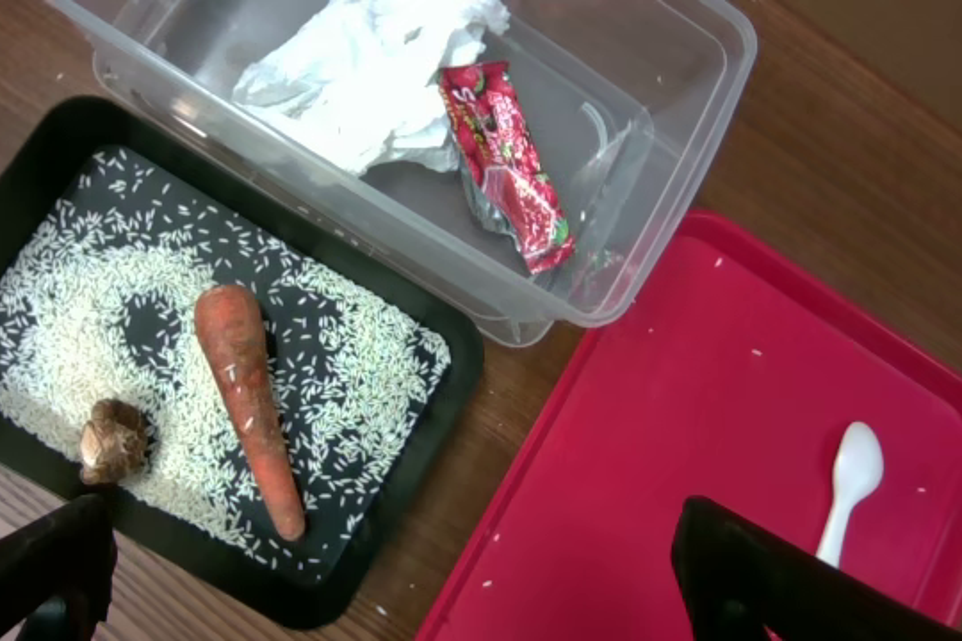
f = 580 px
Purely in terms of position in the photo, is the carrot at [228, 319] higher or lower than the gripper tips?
higher
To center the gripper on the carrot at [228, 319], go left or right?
left
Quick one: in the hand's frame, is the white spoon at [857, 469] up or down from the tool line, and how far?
down by 18 cm
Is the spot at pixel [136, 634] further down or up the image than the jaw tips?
down
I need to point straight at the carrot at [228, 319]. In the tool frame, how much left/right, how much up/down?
left by 9 cm and down by 6 cm
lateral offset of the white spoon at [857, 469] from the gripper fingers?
right by 30 cm
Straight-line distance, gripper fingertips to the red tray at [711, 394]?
34 cm
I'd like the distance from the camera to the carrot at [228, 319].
31 cm
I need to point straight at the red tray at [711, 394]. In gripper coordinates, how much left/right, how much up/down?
right by 20 cm and down by 13 cm
